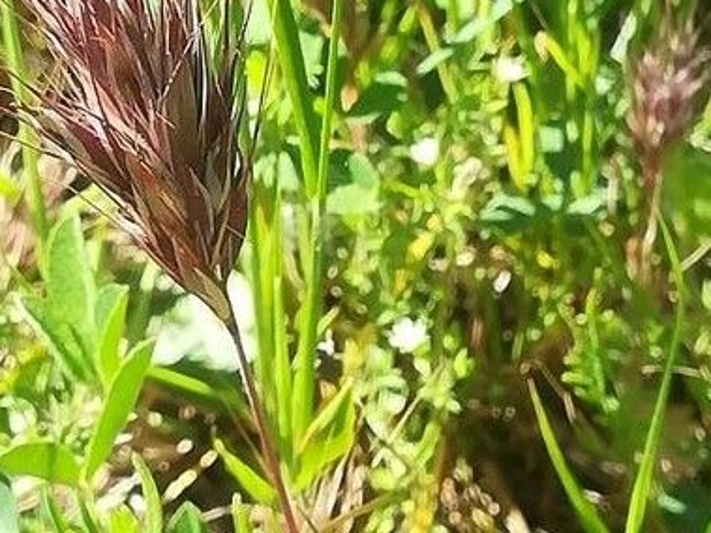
(1) distance from camera to the hairy stem at (319, 216)?
Options: 20.3 cm | 41.9 cm | 86.5 cm
Solution: 20.3 cm
